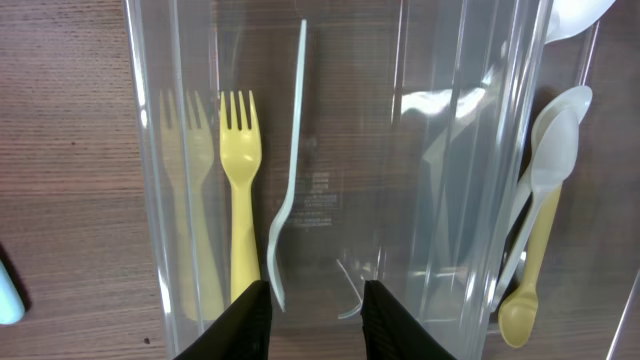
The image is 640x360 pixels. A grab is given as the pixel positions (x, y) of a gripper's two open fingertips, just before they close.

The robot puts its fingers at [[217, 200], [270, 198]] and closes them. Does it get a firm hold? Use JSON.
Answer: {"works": true}

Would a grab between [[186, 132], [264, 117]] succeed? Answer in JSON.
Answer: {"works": false, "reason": "off_balance"}

